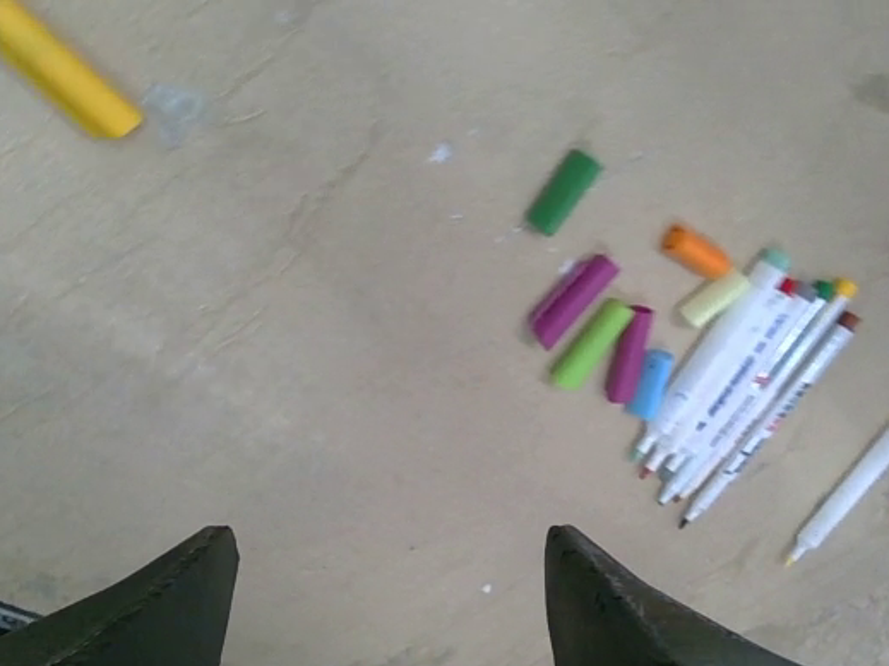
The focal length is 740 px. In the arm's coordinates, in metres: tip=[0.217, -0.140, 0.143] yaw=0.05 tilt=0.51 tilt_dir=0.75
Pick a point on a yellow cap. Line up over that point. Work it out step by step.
Yellow cap: at (57, 67)
Spot straight below the gripper: (259, 312)
Error right in the image ≈ -0.046 m
Error up in the image ≈ 0.078 m
Image right, in the arm's axes = (cos(yaw), sin(yaw)) = (cos(0.05), sin(0.05)) = (0.999, 0.050)
Image up, in the arm's axes = (-sin(yaw), cos(yaw)) = (-0.050, 0.999)
Move = error right * image right + error up * image up = -0.046 * (0.999, 0.050) + 0.078 * (-0.050, 0.999) = (-0.050, 0.076) m
Goal = tip + move = (0.217, -0.140) + (-0.050, 0.076) = (0.167, -0.064) m
Length of the move = sqrt((-0.050)^2 + 0.076^2) = 0.091 m
Lined up to begin with (within 0.02 m)? 0.091 >= 0.02, so no
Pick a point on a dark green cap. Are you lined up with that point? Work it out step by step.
Dark green cap: at (564, 189)
Spot straight below the gripper: (259, 312)
Error right in the image ≈ 0.109 m
Error up in the image ≈ 0.035 m
Image right, in the arm's axes = (cos(yaw), sin(yaw)) = (cos(0.05), sin(0.05)) = (0.999, 0.050)
Image up, in the arm's axes = (-sin(yaw), cos(yaw)) = (-0.050, 0.999)
Move = error right * image right + error up * image up = 0.109 * (0.999, 0.050) + 0.035 * (-0.050, 0.999) = (0.107, 0.040) m
Goal = tip + move = (0.217, -0.140) + (0.107, 0.040) = (0.324, -0.100) m
Length of the move = sqrt(0.107^2 + 0.040^2) = 0.114 m
Lined up (within 0.02 m)? 0.114 >= 0.02, so no
